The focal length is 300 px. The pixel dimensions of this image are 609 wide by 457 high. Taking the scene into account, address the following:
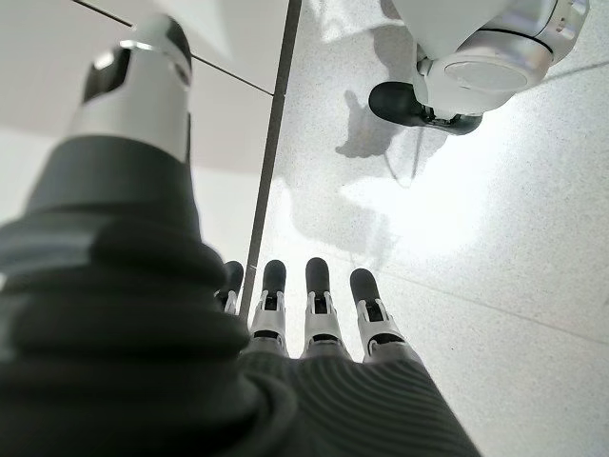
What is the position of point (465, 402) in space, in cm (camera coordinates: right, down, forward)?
(36.3, 38.0, 61.5)

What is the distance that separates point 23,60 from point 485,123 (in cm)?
60.4

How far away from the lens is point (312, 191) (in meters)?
0.641

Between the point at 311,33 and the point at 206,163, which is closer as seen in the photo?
the point at 206,163

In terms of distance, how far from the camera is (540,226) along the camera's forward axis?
517 mm

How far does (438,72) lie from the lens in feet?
0.857

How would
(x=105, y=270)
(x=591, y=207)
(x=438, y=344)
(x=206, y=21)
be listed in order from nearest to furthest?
1. (x=105, y=270)
2. (x=206, y=21)
3. (x=591, y=207)
4. (x=438, y=344)

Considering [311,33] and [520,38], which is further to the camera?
[311,33]

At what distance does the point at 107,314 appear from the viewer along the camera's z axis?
49 millimetres

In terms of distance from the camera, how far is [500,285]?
1.821 ft

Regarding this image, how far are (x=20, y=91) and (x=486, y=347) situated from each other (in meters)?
0.761

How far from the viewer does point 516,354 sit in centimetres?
56.8

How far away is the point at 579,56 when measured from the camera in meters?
0.459

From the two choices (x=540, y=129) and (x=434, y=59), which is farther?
(x=540, y=129)

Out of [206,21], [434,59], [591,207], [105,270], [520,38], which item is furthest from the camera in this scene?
[591,207]

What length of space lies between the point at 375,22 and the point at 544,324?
0.611m

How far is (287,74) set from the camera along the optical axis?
60.7 centimetres

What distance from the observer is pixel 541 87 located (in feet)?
1.579

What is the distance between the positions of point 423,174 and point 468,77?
1.090 ft

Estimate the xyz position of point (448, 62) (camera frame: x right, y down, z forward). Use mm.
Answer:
(127, -115, 237)

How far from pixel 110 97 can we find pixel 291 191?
59.4 cm

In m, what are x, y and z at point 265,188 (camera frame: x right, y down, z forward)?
(-0.041, -0.050, 0.652)

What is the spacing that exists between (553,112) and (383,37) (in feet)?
0.972
